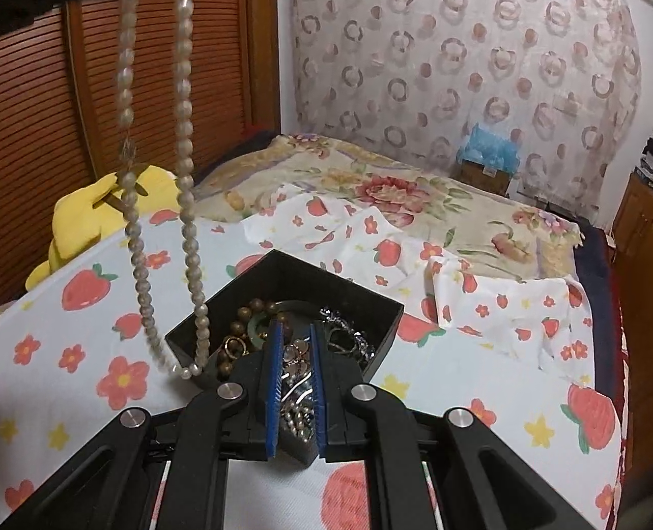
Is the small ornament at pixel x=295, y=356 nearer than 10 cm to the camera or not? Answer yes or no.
no
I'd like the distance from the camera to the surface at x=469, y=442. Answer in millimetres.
Approximately 59 mm.
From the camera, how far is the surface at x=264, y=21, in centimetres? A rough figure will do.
Roughly 156 cm.
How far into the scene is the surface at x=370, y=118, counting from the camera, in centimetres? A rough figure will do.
The depth is 193 cm.
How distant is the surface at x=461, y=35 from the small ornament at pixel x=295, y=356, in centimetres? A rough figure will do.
Close to 195 cm.
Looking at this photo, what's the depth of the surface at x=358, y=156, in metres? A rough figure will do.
It's about 1.31 m away.
